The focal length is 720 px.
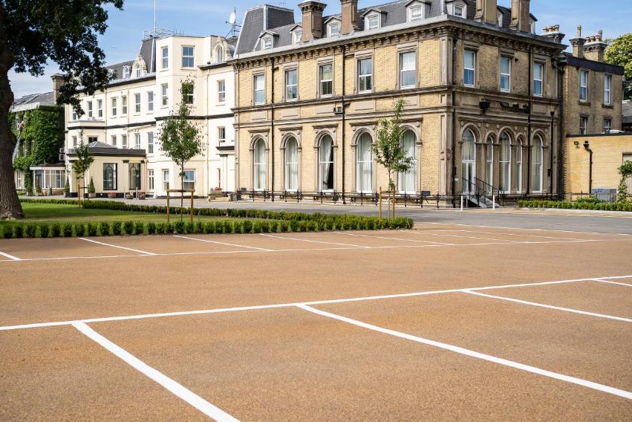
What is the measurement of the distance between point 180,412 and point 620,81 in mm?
52588

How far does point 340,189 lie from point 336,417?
129 feet

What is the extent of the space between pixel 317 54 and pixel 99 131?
30.6 m

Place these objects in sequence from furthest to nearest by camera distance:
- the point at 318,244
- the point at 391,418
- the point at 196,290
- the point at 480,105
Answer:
the point at 480,105 > the point at 318,244 > the point at 196,290 > the point at 391,418

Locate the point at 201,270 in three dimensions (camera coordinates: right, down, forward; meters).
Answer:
(-1.99, 1.04, 12.40)

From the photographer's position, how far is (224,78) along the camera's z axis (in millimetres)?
56147

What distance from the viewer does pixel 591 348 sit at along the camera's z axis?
694cm

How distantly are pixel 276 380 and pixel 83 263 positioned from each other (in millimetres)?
8511

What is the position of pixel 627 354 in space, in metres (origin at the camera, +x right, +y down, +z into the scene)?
(2.91, 1.34, 6.76)

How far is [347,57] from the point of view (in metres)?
43.7

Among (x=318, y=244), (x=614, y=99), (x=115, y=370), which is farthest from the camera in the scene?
(x=614, y=99)

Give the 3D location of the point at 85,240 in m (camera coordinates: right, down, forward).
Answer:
(-5.89, 0.75, 18.22)

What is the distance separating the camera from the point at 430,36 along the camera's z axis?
3930 cm

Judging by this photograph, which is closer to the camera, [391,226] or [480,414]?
[480,414]

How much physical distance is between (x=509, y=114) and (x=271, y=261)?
31.7m

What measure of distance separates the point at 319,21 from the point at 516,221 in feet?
76.9

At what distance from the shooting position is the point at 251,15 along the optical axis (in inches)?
2079

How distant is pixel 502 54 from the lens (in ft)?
138

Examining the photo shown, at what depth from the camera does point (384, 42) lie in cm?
4159

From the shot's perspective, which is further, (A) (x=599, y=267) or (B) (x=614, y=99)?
(B) (x=614, y=99)

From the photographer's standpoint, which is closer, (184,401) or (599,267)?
(184,401)

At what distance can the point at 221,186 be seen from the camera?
56663 millimetres

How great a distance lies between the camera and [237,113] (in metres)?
50.9
